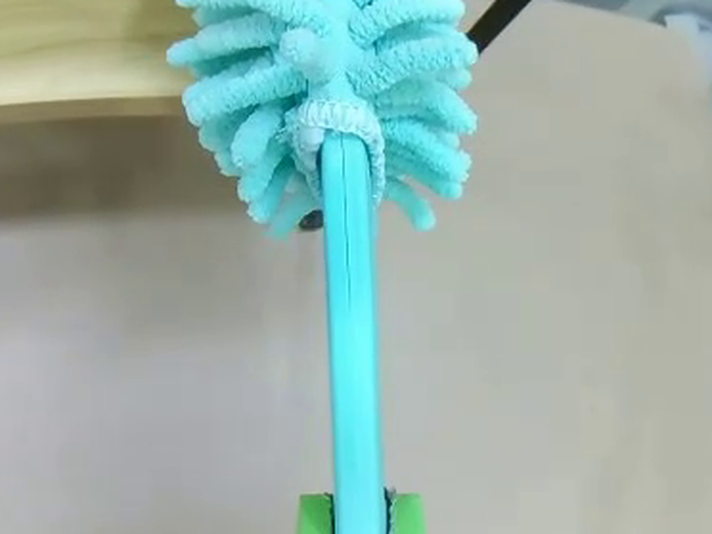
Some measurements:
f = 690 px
Input: how much farther is pixel x=458, y=395 compared to the fluffy teal duster at x=324, y=37
Use mm. Number only.
Output: 295
Input: is pixel x=688, y=44 nearer to camera compared to pixel x=104, y=427
Output: Nope
Input: Is pixel x=445, y=159 in excess of 67 mm from the lens?
Output: Yep
Input: Pixel x=456, y=207 is how far from the camera? Use mm. Number only.
Output: 461
